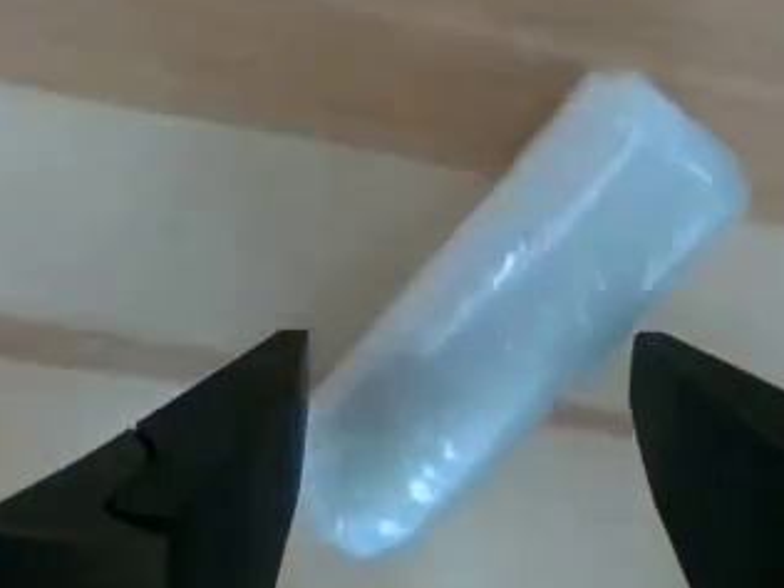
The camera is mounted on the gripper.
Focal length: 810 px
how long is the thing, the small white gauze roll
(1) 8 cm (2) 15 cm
(1) 8 cm

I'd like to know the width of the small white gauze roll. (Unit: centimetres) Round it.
3 cm

